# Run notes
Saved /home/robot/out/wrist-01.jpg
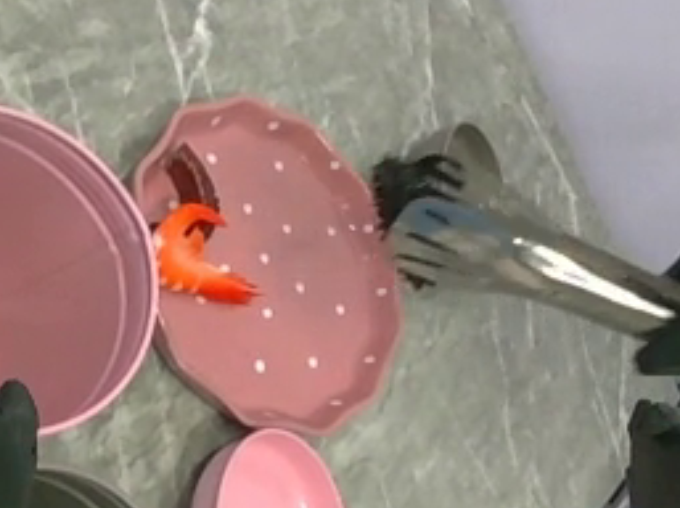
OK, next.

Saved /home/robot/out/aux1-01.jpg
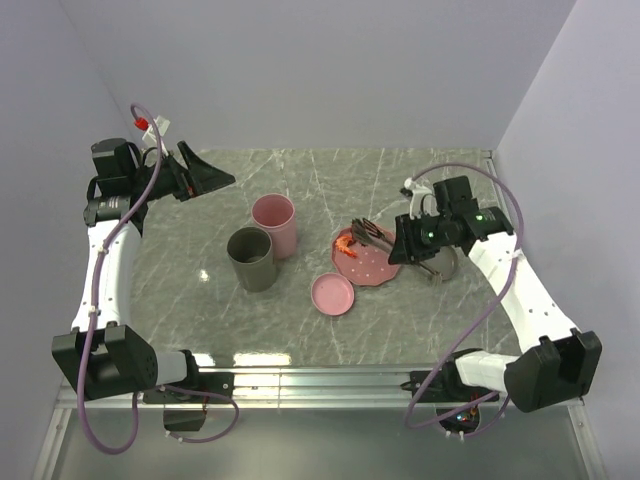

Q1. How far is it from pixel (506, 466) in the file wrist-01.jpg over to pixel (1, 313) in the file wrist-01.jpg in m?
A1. 0.412m.

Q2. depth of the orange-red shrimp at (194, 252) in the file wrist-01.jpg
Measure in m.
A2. 0.538m.

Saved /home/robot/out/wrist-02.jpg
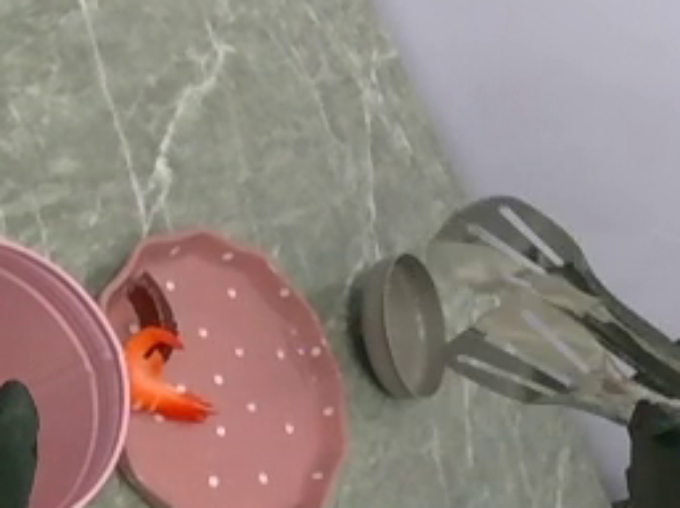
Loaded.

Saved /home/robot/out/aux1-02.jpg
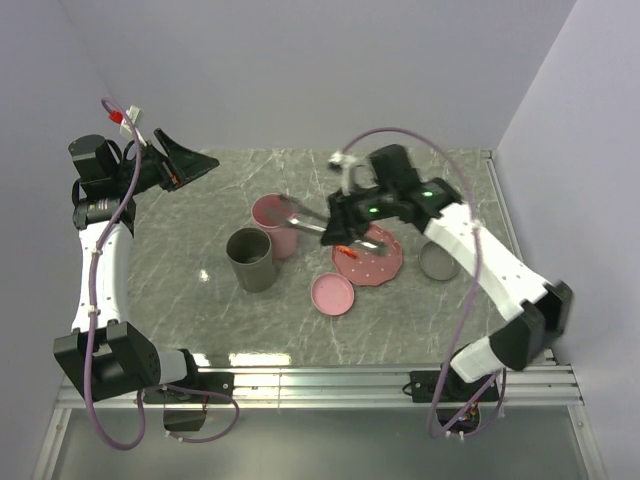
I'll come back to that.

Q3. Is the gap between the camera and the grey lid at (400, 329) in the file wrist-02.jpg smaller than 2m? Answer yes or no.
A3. Yes.

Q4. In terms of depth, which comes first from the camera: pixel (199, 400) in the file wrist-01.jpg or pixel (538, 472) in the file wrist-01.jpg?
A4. Pixel (199, 400) in the file wrist-01.jpg.

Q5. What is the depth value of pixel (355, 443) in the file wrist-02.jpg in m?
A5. 0.718m.

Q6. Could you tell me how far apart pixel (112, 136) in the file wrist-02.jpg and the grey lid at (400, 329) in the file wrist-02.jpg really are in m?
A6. 0.273m.

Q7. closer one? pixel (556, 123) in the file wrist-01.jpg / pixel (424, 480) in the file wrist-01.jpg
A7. Pixel (424, 480) in the file wrist-01.jpg.

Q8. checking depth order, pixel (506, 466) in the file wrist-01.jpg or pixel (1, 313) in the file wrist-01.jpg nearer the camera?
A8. Pixel (1, 313) in the file wrist-01.jpg.

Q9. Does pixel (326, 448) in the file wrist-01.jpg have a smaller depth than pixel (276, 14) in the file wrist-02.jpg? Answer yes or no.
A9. Yes.

